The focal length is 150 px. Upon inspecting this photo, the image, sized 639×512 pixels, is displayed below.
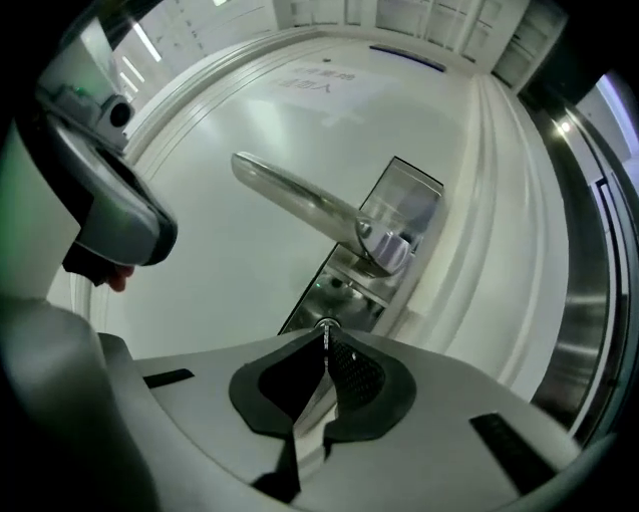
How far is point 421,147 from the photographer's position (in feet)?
0.502

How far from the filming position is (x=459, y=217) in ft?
0.368

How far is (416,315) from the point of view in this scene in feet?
0.343

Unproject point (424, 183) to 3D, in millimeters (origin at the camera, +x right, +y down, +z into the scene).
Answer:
(118, -82, 140)

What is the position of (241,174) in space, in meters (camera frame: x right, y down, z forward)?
(-0.054, -0.056, 0.091)

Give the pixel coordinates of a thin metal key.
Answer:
(326,327)

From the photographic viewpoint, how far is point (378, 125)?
0.166 meters

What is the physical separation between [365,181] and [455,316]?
0.154 metres

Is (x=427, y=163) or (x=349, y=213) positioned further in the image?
(x=427, y=163)

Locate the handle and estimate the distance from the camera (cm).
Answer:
(301, 199), 8.1 cm

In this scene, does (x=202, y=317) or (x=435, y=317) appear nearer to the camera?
(x=435, y=317)

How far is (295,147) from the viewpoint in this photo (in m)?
0.173

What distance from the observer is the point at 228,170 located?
0.179m

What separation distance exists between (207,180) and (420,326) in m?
0.307

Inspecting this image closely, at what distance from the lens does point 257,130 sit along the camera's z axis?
0.189m

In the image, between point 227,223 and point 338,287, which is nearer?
point 338,287

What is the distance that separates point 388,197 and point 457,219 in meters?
0.074

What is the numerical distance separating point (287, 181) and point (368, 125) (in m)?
0.185

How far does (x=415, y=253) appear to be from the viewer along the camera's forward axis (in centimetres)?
12.9
